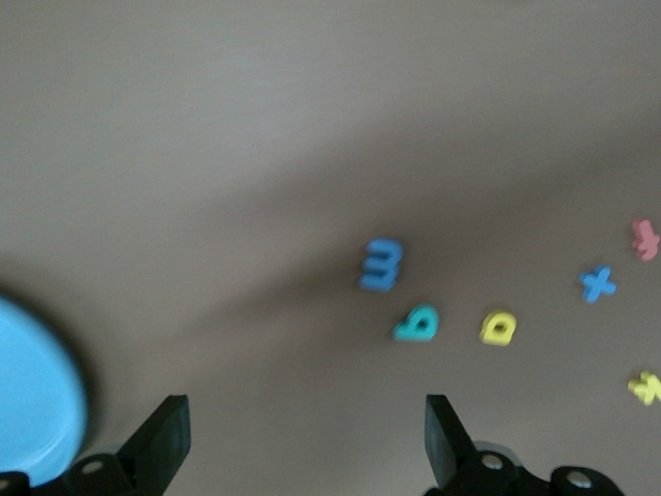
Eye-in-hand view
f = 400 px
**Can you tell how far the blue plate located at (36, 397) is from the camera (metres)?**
0.307 meters

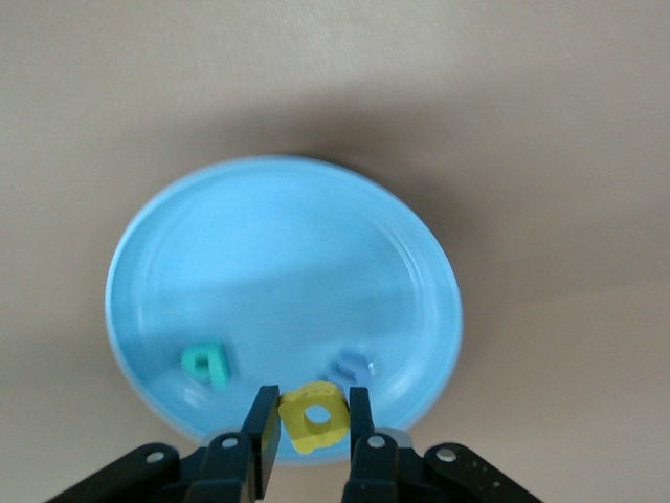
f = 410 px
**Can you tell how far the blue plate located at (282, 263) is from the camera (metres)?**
0.229 meters

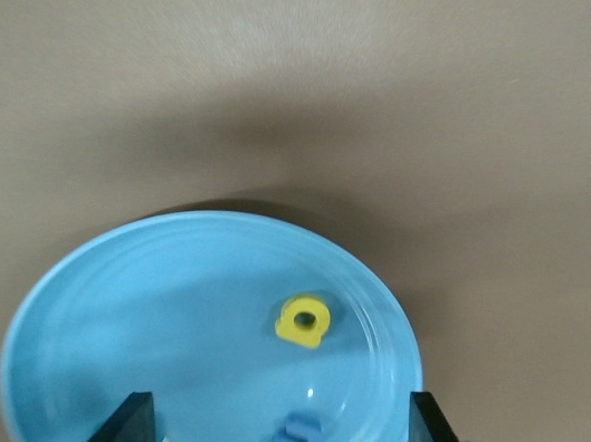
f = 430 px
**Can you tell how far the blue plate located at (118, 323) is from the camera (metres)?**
0.213 meters

